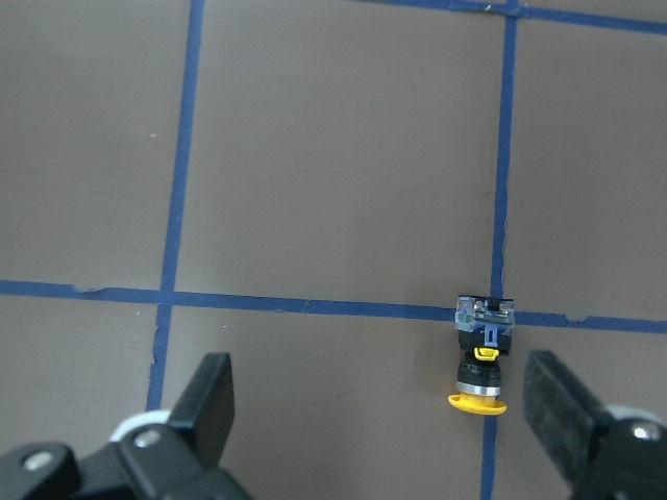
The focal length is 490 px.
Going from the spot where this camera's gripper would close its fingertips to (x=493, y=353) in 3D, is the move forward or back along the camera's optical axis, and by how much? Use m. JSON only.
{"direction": "forward", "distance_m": 0.159}

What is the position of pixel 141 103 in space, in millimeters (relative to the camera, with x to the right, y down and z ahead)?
(-146, -105, 354)

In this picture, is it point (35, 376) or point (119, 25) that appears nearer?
point (35, 376)

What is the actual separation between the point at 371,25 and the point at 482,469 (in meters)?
0.34

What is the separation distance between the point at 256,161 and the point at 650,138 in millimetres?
307

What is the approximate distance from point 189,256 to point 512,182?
246 millimetres

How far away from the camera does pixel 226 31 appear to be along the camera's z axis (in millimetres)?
363

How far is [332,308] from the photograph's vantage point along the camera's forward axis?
0.35 m

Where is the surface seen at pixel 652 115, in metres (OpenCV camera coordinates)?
(0.246, -0.106, 0.384)

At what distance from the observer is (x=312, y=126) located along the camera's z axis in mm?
362

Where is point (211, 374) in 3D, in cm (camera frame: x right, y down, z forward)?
(-3.5, 3.4, 13.1)

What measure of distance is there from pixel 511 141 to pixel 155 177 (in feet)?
0.87

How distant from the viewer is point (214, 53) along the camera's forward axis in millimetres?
361

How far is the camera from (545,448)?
0.425ft

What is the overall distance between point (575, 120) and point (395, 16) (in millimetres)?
161

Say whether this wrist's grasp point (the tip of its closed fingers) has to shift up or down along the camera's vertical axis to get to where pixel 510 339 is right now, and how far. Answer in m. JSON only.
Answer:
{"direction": "down", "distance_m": 0.022}

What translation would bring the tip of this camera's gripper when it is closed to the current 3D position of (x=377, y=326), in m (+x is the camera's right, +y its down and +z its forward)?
(0.014, 0.018, 0.195)

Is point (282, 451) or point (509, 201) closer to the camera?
point (282, 451)

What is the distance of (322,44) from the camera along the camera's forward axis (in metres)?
0.37

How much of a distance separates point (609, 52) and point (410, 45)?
160 mm

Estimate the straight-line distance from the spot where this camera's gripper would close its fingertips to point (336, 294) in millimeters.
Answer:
195

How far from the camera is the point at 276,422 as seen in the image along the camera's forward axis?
1.123 ft

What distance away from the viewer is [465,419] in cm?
35.3

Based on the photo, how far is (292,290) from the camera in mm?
351
